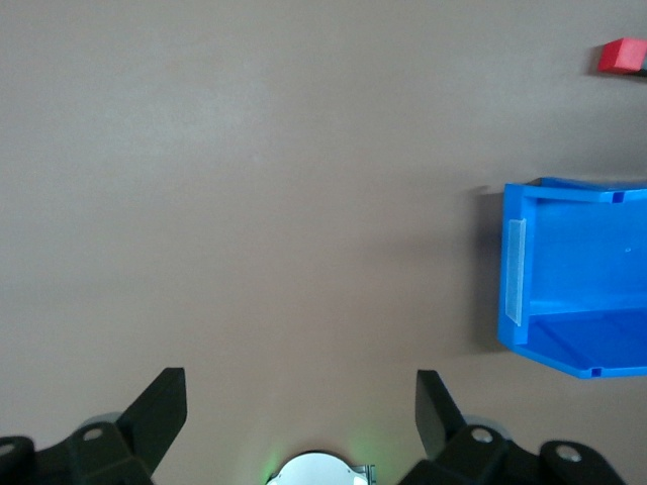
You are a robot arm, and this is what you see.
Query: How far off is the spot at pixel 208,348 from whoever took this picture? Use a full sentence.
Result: In this image, the depth of the spot at pixel 208,348 is roughly 25.8 in.
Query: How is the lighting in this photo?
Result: The lighting is soft and fairly even, with gentle shadows and a faint glare on the surface.
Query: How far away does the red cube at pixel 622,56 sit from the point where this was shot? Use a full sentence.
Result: In camera coordinates, the red cube at pixel 622,56 has a depth of 19.9 in.
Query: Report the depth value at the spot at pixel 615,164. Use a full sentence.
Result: The image puts the spot at pixel 615,164 at a depth of 22.3 in.
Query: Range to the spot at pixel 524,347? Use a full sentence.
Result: The camera's distance to the spot at pixel 524,347 comes out to 22.3 in.
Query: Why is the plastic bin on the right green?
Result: It's blue, not green.
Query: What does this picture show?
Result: A robot gripper's black fingers reach in from the bottom over a plain greyish-beige surface, with a blue plastic bin on the right and a red block partly in view at the top right.
